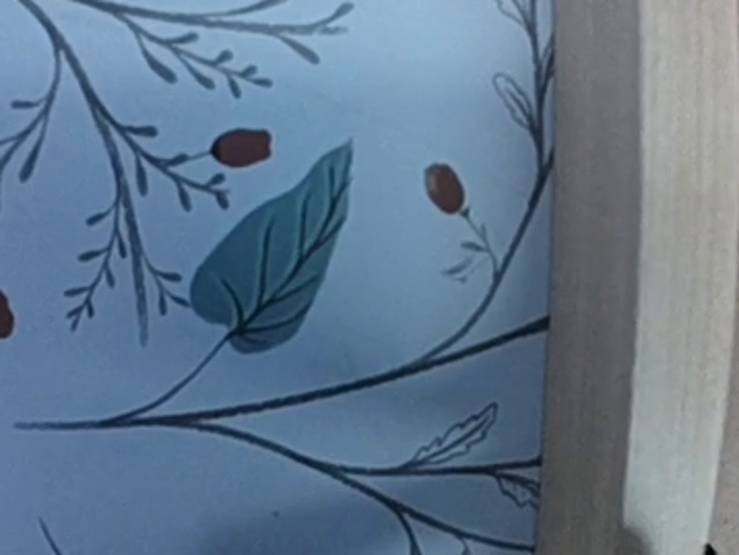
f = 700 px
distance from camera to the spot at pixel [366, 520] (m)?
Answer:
Approximately 0.109 metres.
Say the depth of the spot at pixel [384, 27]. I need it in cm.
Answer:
Approximately 10.0 centimetres.
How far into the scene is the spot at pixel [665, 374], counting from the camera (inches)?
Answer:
Approximately 3.6 inches.
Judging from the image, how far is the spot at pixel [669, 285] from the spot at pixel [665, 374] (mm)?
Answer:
Approximately 13 millimetres.
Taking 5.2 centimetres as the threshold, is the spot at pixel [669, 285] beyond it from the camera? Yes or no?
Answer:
Yes.
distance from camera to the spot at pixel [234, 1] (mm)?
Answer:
Approximately 95 millimetres.
